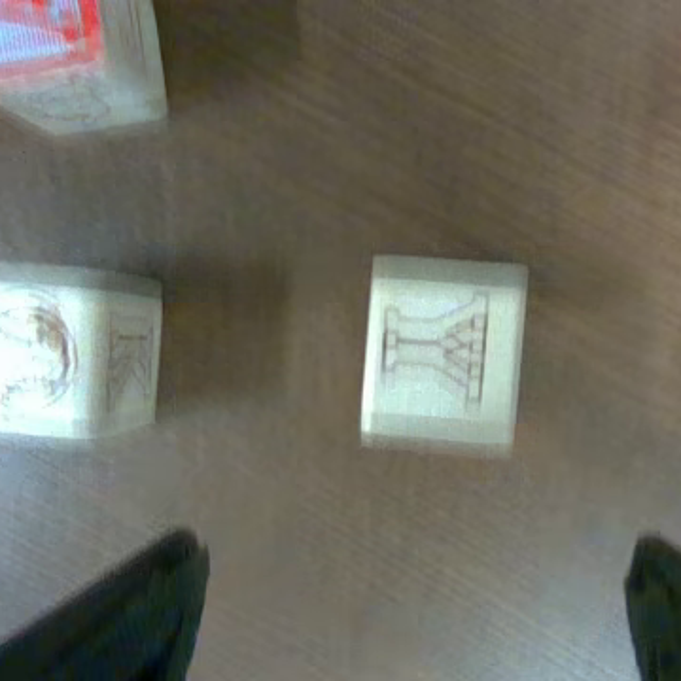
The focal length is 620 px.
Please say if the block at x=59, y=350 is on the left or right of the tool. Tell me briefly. Left.
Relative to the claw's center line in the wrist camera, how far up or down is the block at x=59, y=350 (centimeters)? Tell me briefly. Go 1.8 centimeters up.
